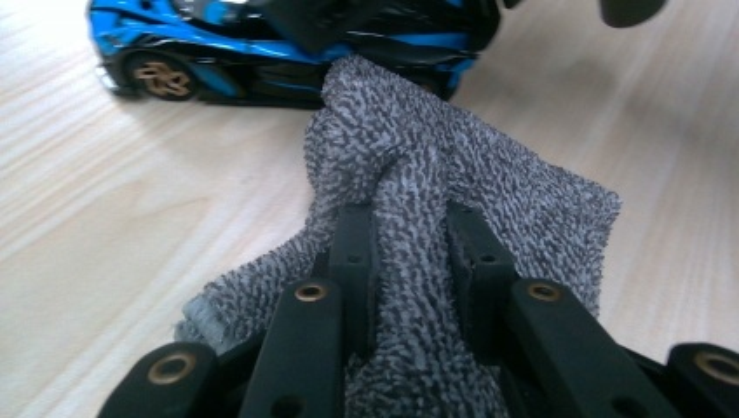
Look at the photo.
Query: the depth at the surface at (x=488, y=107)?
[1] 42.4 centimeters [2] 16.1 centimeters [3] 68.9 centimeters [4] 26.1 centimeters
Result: 2
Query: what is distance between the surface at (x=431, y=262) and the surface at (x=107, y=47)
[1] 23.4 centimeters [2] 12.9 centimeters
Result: 2
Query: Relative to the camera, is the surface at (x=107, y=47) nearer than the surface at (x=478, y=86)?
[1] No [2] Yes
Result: 2
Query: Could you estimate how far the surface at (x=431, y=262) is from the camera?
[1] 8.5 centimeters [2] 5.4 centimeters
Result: 1
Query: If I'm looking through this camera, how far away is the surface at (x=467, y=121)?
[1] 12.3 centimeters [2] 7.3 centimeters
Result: 1
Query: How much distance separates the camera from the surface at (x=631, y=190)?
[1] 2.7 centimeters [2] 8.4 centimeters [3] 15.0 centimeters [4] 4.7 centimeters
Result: 3
